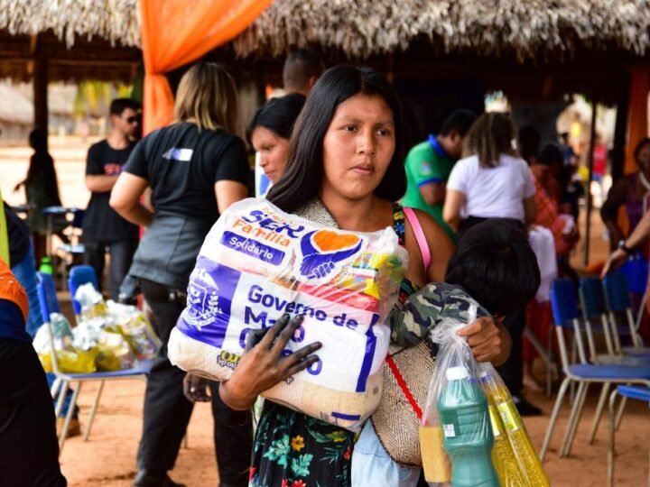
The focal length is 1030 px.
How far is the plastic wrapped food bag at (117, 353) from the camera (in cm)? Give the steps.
Edge pixels: (113, 332), (113, 371)
Actual span: about 19.7 cm
Span in pixels = 371 - 332 = 39 px
Depth = focal length * actual span / span in pixels = 1030 * 19.7 / 39 = 520.3 cm
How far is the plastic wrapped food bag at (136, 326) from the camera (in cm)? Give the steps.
Edge pixels: (111, 300), (152, 358)
Actual span: about 37.5 cm
Span in pixels = sqrt((152 - 111)^2 + (358 - 300)^2) = 71 px
Depth = focal length * actual span / span in pixels = 1030 * 37.5 / 71 = 544.0 cm
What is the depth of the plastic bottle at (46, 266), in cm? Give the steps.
Edge pixels: (46, 256), (46, 274)
Actual span: about 11.7 cm
Span in pixels = 274 - 256 = 18 px
Depth = focal length * actual span / span in pixels = 1030 * 11.7 / 18 = 669.5 cm
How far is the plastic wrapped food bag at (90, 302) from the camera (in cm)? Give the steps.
Edge pixels: (84, 284), (93, 317)
Actual span: about 18.0 cm
Span in pixels = sqrt((93 - 84)^2 + (317 - 284)^2) = 34 px
Depth = focal length * actual span / span in pixels = 1030 * 18.0 / 34 = 545.3 cm
